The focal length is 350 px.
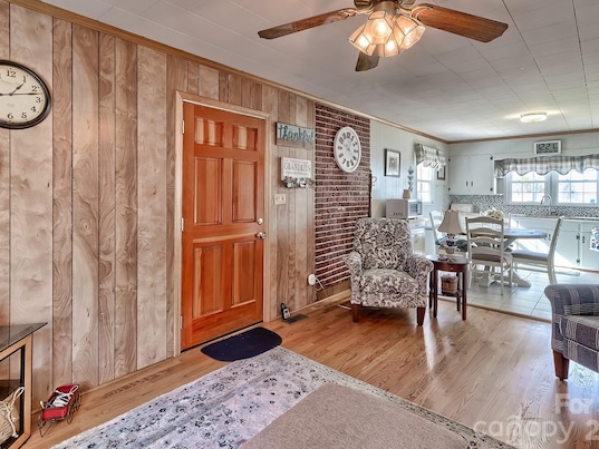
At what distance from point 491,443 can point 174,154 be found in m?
2.71

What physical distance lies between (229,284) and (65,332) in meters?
1.26

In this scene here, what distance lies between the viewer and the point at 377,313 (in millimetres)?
3750

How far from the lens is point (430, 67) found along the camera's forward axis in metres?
2.89

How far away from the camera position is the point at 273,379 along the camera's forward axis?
7.89 feet

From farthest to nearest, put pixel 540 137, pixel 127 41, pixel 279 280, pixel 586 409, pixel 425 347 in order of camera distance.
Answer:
pixel 540 137
pixel 279 280
pixel 425 347
pixel 127 41
pixel 586 409

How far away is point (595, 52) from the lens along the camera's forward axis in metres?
2.54

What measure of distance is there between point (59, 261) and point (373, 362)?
2.23 m

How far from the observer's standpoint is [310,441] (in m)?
1.12

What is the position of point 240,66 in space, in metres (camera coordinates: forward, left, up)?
(2.99, 0.50, 1.35)

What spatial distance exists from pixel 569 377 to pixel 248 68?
11.2 ft

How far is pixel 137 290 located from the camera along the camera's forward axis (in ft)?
8.38

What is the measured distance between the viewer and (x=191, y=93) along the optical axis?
278 centimetres

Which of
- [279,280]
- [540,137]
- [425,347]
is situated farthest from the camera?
[540,137]

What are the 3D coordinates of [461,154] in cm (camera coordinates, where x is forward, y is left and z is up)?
(701, -331, 144)

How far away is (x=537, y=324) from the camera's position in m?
3.32

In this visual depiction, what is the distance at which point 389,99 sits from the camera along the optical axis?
3.91 meters

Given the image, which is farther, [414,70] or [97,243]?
[414,70]

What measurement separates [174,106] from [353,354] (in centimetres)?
237

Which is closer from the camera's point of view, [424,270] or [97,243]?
[97,243]

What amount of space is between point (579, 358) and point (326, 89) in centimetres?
305

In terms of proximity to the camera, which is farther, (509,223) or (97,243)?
(509,223)

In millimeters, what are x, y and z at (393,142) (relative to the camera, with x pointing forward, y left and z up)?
(5346, -1454, 1278)
